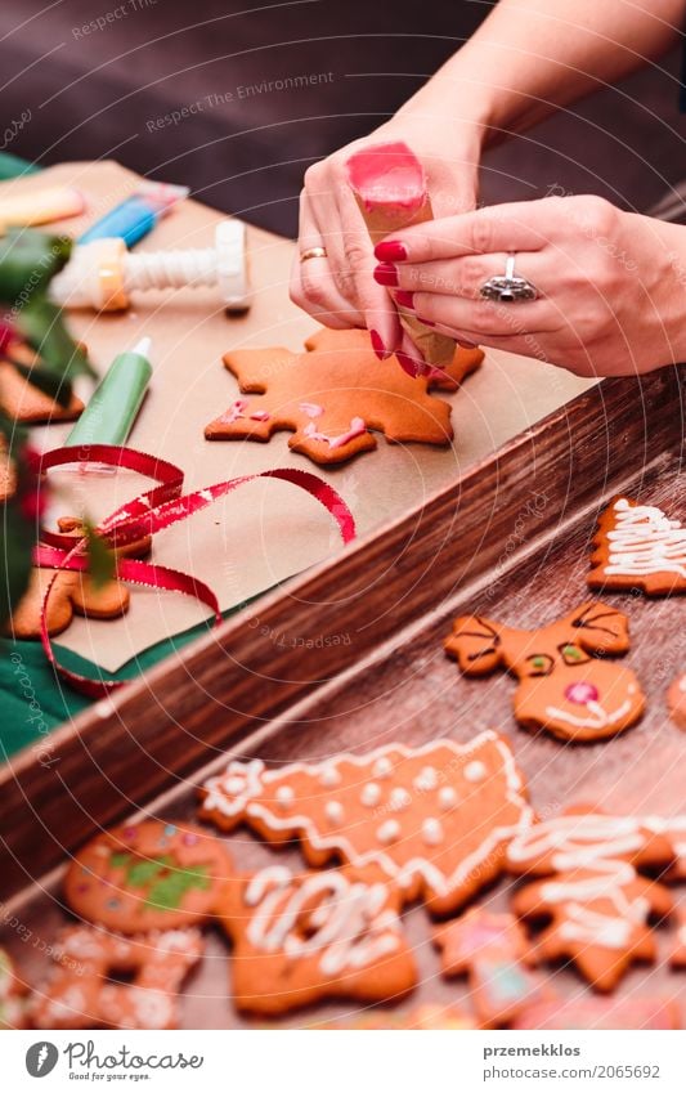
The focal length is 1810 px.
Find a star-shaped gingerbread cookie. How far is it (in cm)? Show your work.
Position in the image: (336, 397)
Opposite edges: (207, 425), (478, 366)
Size in the image = √((478 - 207)² + (425 - 366)²) = 277 px
True size ≈ 14.5 cm
Depth = focal length × true size / size in the image = 1810 × 14.5 / 277 = 94.7 cm
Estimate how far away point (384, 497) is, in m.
0.904
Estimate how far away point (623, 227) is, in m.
0.858
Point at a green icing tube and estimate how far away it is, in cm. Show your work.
Position in the image: (115, 401)
Opposite edges: (85, 447), (149, 339)
Size in the image = √((149 - 85)² + (447 - 339)²) = 126 px
True size ≈ 6.6 cm
Depth = focal length × true size / size in the image = 1810 × 6.6 / 126 = 94.8 cm
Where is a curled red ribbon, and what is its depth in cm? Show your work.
Position in the image: (147, 524)
Opposite edges: (46, 588), (317, 475)
Size in the image = √((317 - 46)² + (588 - 475)²) = 294 px
True size ≈ 14.3 cm
Depth = focal length × true size / size in the image = 1810 × 14.3 / 294 = 88.0 cm
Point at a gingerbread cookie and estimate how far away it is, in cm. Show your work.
Position in the image: (389, 812)
Opposite edges: (203, 800), (530, 823)
Size in the image = √((530 - 203)² + (823 - 800)²) = 328 px
True size ≈ 13.4 cm
Depth = focal length × true size / size in the image = 1810 × 13.4 / 328 = 73.9 cm
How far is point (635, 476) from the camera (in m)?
0.890
